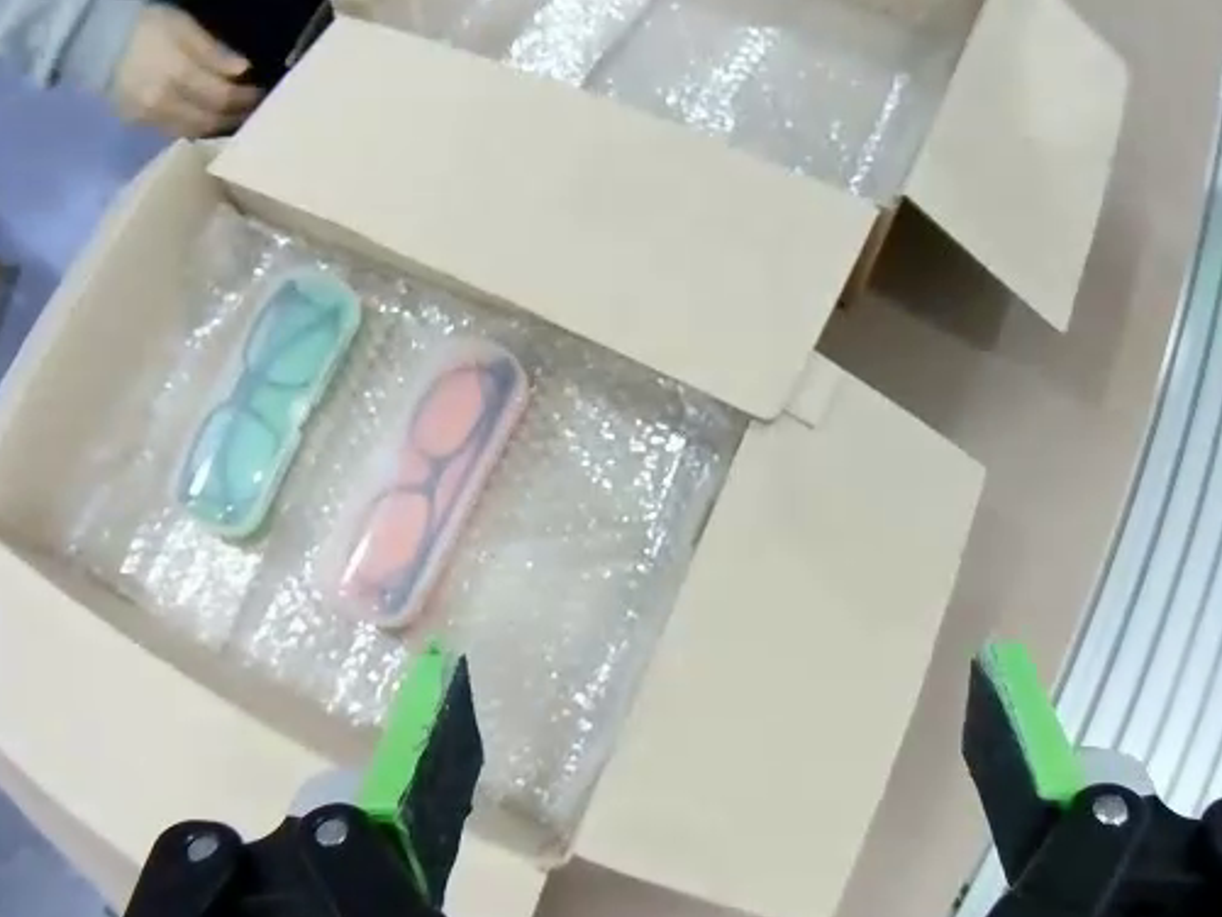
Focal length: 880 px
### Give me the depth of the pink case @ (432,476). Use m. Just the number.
0.471

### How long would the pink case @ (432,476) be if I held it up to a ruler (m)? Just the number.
0.162

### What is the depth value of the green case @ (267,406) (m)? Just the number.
0.445

